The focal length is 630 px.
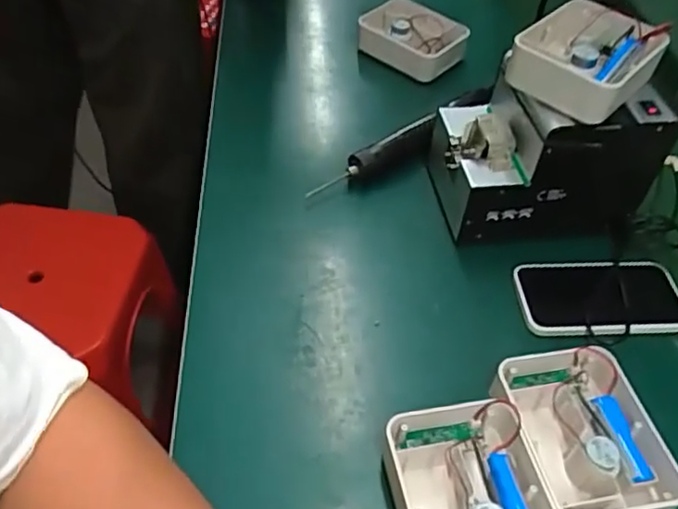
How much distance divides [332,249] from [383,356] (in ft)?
0.429

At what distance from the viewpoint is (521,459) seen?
1.559ft

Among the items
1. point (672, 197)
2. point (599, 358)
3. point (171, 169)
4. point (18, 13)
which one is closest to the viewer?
point (599, 358)

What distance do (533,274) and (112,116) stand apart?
0.803 metres

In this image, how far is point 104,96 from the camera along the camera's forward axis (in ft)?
3.481

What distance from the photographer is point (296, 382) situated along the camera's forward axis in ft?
1.728

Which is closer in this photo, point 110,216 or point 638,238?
point 638,238

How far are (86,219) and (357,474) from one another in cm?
70.9

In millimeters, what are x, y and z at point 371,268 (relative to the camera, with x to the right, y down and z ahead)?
(32, 13, 608)

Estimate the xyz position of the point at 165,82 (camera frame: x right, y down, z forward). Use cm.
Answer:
(-28.5, -28.3, 102.8)

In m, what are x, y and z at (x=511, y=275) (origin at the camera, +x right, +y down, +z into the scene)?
(0.166, 0.020, 0.612)

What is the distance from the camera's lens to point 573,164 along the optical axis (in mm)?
568

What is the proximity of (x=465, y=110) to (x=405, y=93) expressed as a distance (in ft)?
0.775

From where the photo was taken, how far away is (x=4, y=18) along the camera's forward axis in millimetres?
955

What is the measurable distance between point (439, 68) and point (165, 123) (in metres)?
0.523

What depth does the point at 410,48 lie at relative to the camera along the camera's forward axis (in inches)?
32.17

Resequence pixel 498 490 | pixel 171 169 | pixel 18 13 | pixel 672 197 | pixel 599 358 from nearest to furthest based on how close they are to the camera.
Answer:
pixel 498 490
pixel 599 358
pixel 672 197
pixel 18 13
pixel 171 169

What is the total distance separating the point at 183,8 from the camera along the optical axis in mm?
920

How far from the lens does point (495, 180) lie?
57.9 cm

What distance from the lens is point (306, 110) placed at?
2.605 feet

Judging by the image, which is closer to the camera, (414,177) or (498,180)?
(498,180)

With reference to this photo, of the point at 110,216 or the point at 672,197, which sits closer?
the point at 672,197

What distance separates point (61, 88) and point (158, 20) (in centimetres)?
23.6
